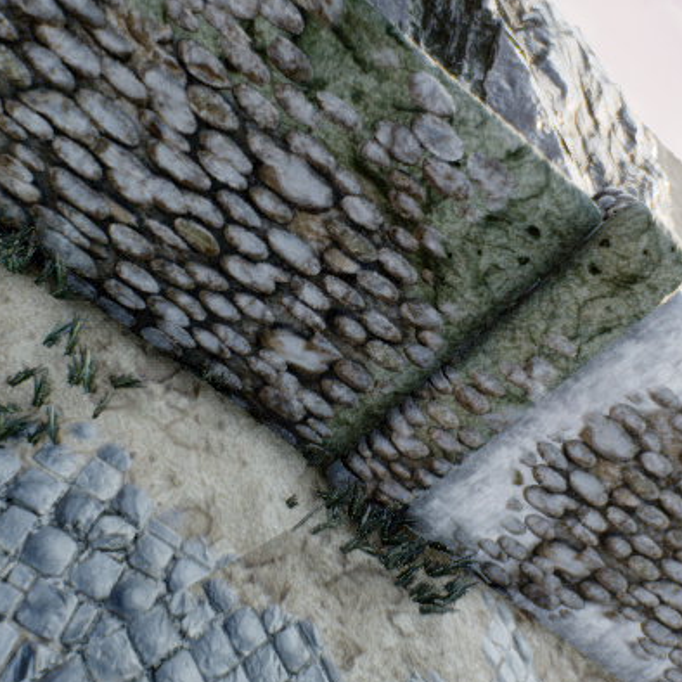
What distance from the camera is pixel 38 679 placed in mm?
2639

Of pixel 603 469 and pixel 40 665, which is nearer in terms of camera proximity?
pixel 40 665

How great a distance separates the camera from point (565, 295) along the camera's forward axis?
147 inches

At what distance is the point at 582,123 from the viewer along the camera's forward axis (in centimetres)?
1094

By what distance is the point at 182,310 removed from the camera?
432 cm

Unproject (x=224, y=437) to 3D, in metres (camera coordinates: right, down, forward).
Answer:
(-0.88, 0.71, 4.37)

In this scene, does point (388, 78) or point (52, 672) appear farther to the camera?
point (388, 78)

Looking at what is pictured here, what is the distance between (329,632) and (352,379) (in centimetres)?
172

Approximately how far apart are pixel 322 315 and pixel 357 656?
2299 millimetres

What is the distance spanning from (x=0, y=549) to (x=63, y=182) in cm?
238

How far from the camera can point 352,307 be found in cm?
413

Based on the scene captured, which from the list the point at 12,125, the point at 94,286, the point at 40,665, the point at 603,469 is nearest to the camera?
the point at 40,665

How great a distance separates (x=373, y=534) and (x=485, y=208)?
2815 mm

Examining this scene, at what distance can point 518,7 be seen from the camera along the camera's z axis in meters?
11.5

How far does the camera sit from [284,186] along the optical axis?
375 cm

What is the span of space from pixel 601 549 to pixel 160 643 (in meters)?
3.81

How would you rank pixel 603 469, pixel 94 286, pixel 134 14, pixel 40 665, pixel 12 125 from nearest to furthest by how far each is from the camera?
pixel 40 665
pixel 134 14
pixel 12 125
pixel 94 286
pixel 603 469

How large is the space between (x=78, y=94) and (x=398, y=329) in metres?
2.72

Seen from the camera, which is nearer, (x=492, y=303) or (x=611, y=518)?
(x=492, y=303)

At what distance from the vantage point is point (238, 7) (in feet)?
10.6

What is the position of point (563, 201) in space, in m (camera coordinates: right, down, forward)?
(1.50, -0.94, 3.56)

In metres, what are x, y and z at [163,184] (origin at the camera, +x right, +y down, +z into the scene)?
(-1.23, -1.11, 3.84)

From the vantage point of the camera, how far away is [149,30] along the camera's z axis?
336 cm
